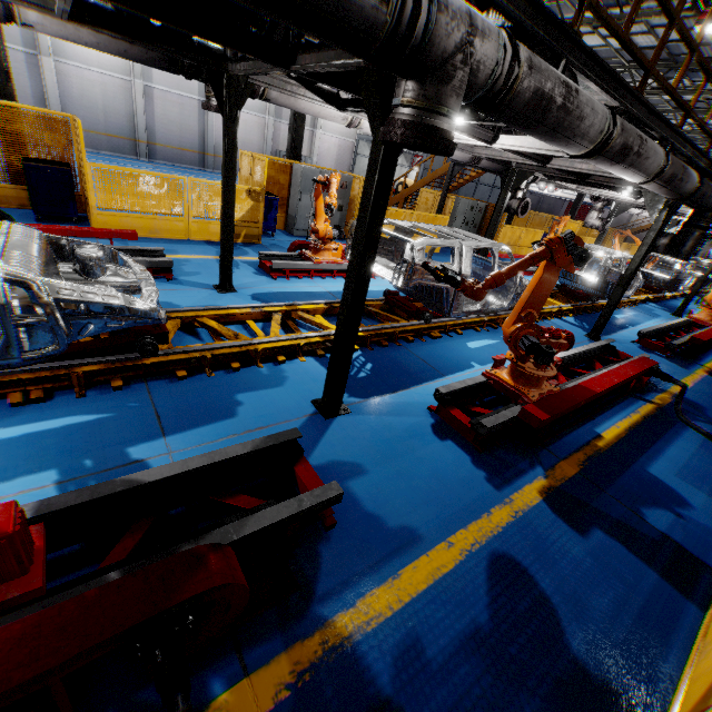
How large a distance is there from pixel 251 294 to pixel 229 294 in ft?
1.40

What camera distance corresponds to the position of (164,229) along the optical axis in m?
8.95

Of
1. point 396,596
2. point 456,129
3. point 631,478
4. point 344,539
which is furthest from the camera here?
point 456,129

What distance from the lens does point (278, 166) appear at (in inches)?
461

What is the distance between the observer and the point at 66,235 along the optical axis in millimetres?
6273

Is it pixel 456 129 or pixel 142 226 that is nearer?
pixel 456 129

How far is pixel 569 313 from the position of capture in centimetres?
1060

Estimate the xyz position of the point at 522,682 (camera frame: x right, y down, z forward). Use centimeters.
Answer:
(107, 210, 229)

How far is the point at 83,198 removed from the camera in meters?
9.30

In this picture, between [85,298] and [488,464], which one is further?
[488,464]

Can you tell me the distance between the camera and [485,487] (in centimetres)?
374

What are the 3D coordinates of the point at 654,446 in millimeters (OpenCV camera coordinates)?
(4317, 1310, 5145)

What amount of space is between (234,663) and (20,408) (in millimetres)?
3084

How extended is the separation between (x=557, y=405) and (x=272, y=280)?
6060mm

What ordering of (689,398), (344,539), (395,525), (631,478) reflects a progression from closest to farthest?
(344,539) → (395,525) → (631,478) → (689,398)

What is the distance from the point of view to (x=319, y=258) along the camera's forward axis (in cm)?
853

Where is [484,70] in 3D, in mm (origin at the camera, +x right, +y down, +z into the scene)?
(907, -2013, 2512)

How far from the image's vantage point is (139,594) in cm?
176

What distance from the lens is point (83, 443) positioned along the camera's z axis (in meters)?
3.19

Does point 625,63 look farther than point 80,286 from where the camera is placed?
Yes

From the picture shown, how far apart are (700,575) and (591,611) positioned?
1453mm

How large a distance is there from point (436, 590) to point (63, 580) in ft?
8.31

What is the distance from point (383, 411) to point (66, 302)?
3466 mm
